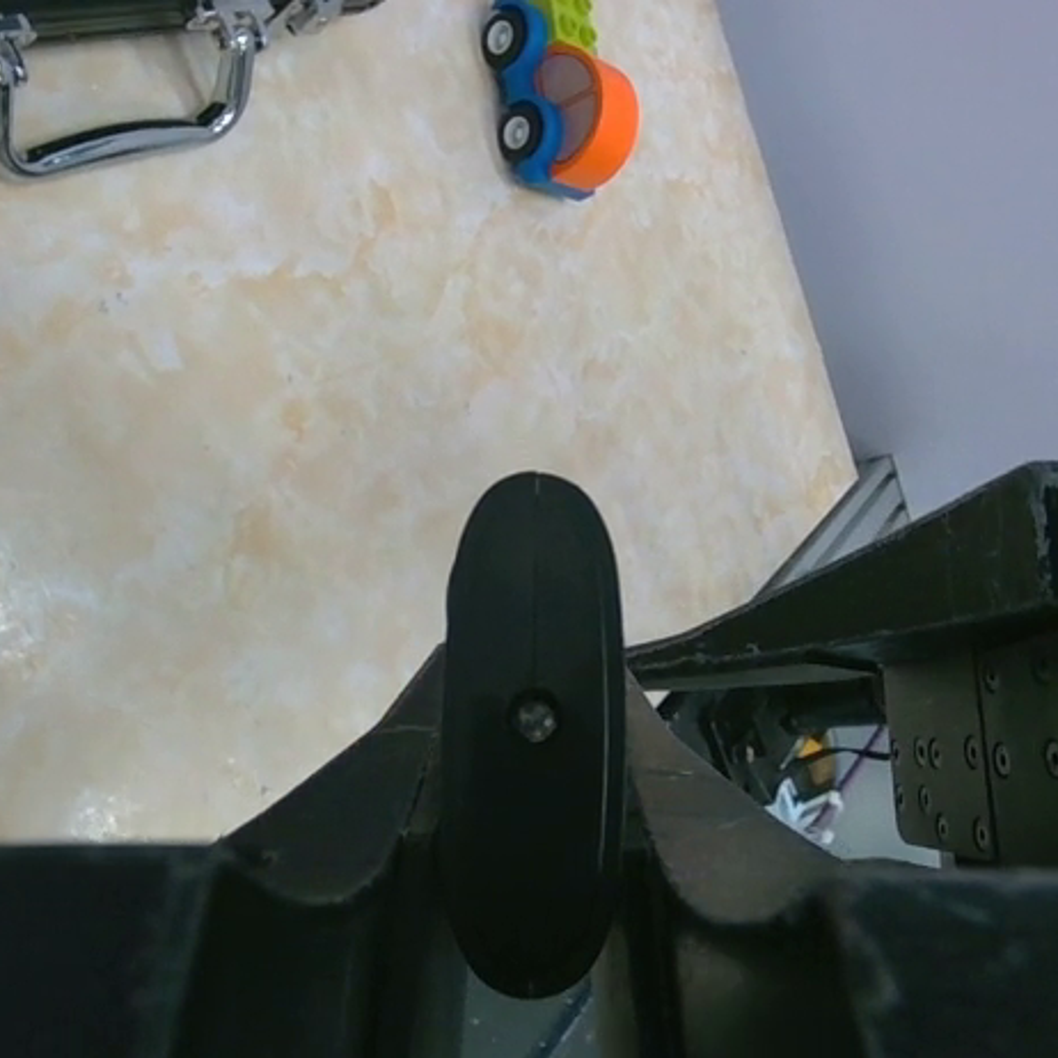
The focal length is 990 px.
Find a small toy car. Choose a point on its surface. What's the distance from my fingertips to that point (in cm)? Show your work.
Where the fingertips would meet: at (526, 678), depth ≈ 14.9 cm
Small toy car: at (569, 120), depth ≈ 47.5 cm
Ahead = object depth - fingertip depth = 47.5 - 14.9 = 32.6 cm
Right of the fingertips ≈ 2.0 cm
Down from the fingertips ≈ -22.6 cm
Straight-line distance = √(ahead² + right² + down²) = √(32.6² + 2.0² + (-22.6)²) = 39.7 cm
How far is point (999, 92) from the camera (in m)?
0.70
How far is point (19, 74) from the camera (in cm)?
27.0
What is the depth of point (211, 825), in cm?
31.8
